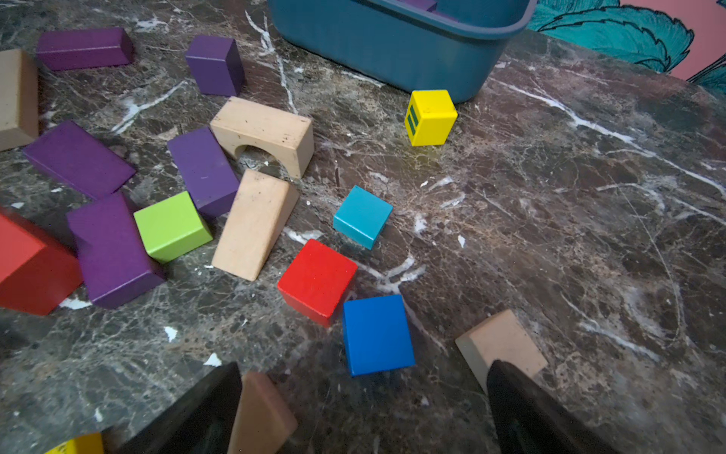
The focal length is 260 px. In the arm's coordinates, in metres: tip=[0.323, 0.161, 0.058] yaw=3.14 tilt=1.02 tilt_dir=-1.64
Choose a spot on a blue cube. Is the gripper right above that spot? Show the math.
Blue cube: pixel (377, 333)
Spot straight below the gripper: (351, 385)
Offset right in the image ≈ 0.008 m
Offset up in the image ≈ 0.018 m
Image right, in the arm's axes = (cos(yaw), sin(yaw)) = (cos(3.14), sin(3.14)) = (-1.000, 0.002)
Image up, in the arm's axes = (-sin(yaw), cos(yaw)) = (-0.002, -1.000)
Move = offset right × image right + offset up × image up = 0.008 × (-1.000, 0.002) + 0.018 × (-0.002, -1.000) = (-0.008, -0.018) m
New position = tip + move = (0.323, 0.161) + (-0.008, -0.018) = (0.315, 0.143) m
Distance to move = √((-0.008)² + (-0.018)²) = 0.01970 m
Lined up (within 0.02 m)? 0.01970 < 0.02, so yes
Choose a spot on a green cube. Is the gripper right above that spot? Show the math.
Green cube: pixel (171, 226)
Spot straight below the gripper: (351, 385)
Offset right in the image ≈ -0.108 m
Offset up in the image ≈ 0.073 m
Image right, in the arm's axes = (cos(yaw), sin(yaw)) = (cos(3.14), sin(3.14)) = (-1.000, 0.002)
Image up, in the arm's axes = (-sin(yaw), cos(yaw)) = (-0.002, -1.000)
Move = offset right × image right + offset up × image up = -0.108 × (-1.000, 0.002) + 0.073 × (-0.002, -1.000) = (0.108, -0.073) m
New position = tip + move = (0.323, 0.161) + (0.108, -0.073) = (0.431, 0.088) m
Distance to move = √(0.108² + (-0.073)²) = 0.130 m
Lined up (within 0.02 m)? 0.130 ≥ 0.02, so no
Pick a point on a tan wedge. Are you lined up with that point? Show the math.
Tan wedge: pixel (256, 224)
Spot straight below the gripper: (351, 385)
Offset right in the image ≈ -0.061 m
Offset up in the image ≈ 0.077 m
Image right, in the arm's axes = (cos(yaw), sin(yaw)) = (cos(3.14), sin(3.14)) = (-1.000, 0.002)
Image up, in the arm's axes = (-sin(yaw), cos(yaw)) = (-0.002, -1.000)
Move = offset right × image right + offset up × image up = -0.061 × (-1.000, 0.002) + 0.077 × (-0.002, -1.000) = (0.061, -0.077) m
New position = tip + move = (0.323, 0.161) + (0.061, -0.077) = (0.384, 0.084) m
Distance to move = √(0.061² + (-0.077)²) = 0.098 m
Lined up (within 0.02 m)? 0.098 ≥ 0.02, so no
